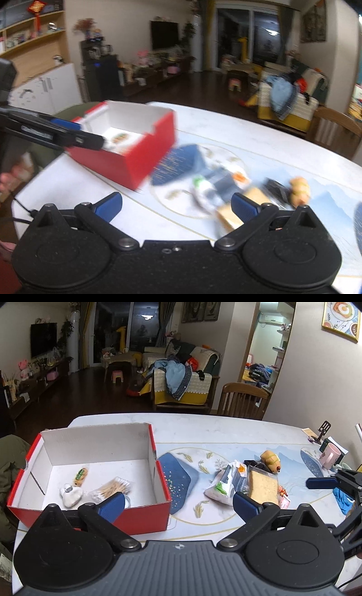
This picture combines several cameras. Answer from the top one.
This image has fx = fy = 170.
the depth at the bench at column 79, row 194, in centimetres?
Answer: Looking through the camera, the bench at column 79, row 194 is about 35.5 cm away.
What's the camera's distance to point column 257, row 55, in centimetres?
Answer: Relative to the camera, point column 257, row 55 sits at a depth of 355.2 cm.
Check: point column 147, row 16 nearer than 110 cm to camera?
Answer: no
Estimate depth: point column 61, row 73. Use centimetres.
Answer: The range from the camera to point column 61, row 73 is 142.0 cm.
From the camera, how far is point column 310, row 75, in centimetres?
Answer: Relative to the camera, point column 310, row 75 sits at a depth of 139.6 cm.
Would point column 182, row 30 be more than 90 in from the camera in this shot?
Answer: yes
